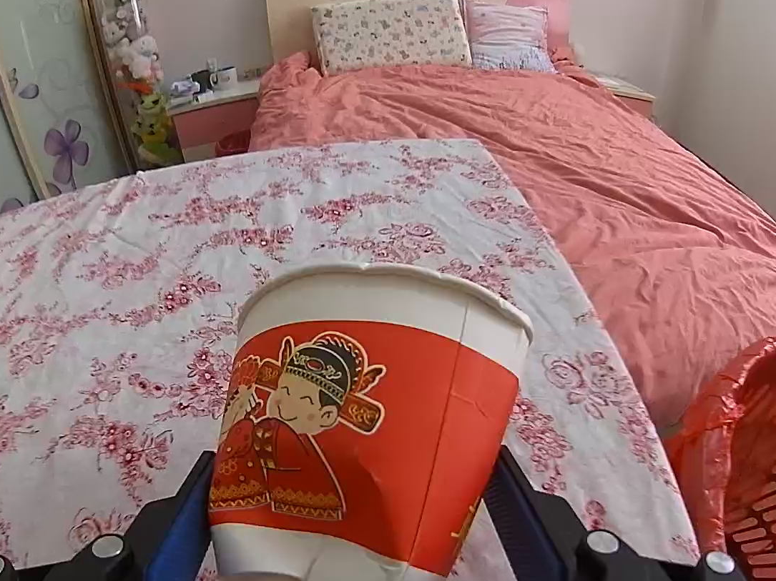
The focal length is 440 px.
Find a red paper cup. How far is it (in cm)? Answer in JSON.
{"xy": [372, 392], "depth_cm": 9.2}
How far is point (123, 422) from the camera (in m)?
0.173
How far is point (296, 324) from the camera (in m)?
0.102
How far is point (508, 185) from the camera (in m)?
0.300
